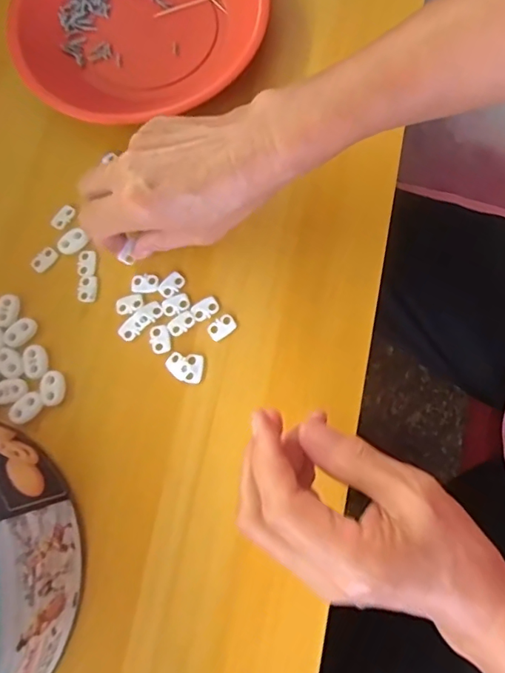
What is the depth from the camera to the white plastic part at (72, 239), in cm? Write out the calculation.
Edge pixels: (59, 252), (84, 232)
Real span across the view ≈ 2.3 cm
Span in pixels = sqrt((84 - 59)^2 + (252 - 232)^2) = 32 px
Focal length ≈ 510 px
Depth = focal length * real span / span in pixels = 510 * 2.3 / 32 = 36.7 cm
